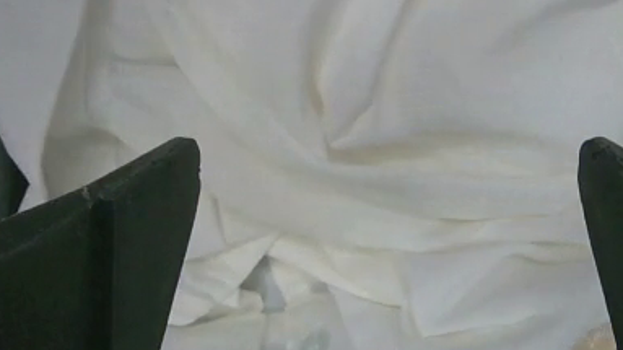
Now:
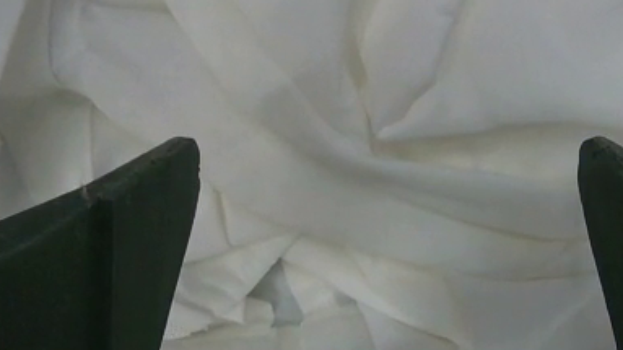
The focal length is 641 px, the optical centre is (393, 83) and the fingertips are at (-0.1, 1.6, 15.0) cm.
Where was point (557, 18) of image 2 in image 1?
[459, 55]
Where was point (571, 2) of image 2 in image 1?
[469, 42]
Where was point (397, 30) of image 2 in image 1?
[342, 69]
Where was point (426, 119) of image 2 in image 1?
[366, 132]
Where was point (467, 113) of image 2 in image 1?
[396, 125]
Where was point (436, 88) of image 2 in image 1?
[372, 109]
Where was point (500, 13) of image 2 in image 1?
[417, 53]
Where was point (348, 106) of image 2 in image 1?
[310, 127]
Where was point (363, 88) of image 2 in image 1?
[321, 114]
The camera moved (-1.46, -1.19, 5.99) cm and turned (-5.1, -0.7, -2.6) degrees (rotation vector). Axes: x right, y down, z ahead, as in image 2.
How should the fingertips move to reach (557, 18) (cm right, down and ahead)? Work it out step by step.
Match in image 1: (459, 55)
Lens distortion: small
With the camera's turn undone = (459, 55) rotated by (5.1, 0.7, 2.6) degrees = (470, 1)
Parallax in x = 470 - 557 = -87 px
Pixels from centre = 470 - 393 = 77 px
Depth = (focal length * move right - pixels from centre * move ahead) / parallax = (641 * (-1.46) - 77 * 5.99) / (-87) = (-935.86 - 461.23) / (-87) = -1397.09 / (-87) = 16.1 cm
Right of the camera = (x - centre x) * depth / focal length = (557 - 393) * 16.1 / 641 = 4.1 cm
Down from the camera = (y - centre y) * depth / focal length = (18 - 83) * 16.1 / 641 = -1.6 cm
From the fingertips = (right, down, depth) - fingertips = (4.1, -1.6, 16.1) - (-0.1, 1.6, 15.0) = (4.2, -3.2, 1.1) cm
Is that point where the fingertips would close? no
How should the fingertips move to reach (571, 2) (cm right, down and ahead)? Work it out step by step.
Match in image 1: (469, 42)
Lens distortion: small
With the camera's turn undone = (469, 42) rotated by (5.1, 0.7, 2.6) degrees = (481, -12)
Parallax in x = 481 - 571 = -90 px
Pixels from centre = 481 - 393 = 88 px
Depth = (focal length * move right - pixels from centre * move ahead) / parallax = (641 * (-1.46) - 88 * 5.99) / (-90) = (-935.86 - 527.12) / (-90) = -1462.98 / (-90) = 16.3 cm
Right of the camera = (x - centre x) * depth / focal length = (571 - 393) * 16.3 / 641 = 4.5 cm
Down from the camera = (y - centre y) * depth / focal length = (2 - 83) * 16.3 / 641 = -2.1 cm
From the fingertips = (right, down, depth) - fingertips = (4.5, -2.1, 16.3) - (-0.1, 1.6, 15.0) = (4.6, -3.7, 1.3) cm
Is that point where the fingertips would close? no
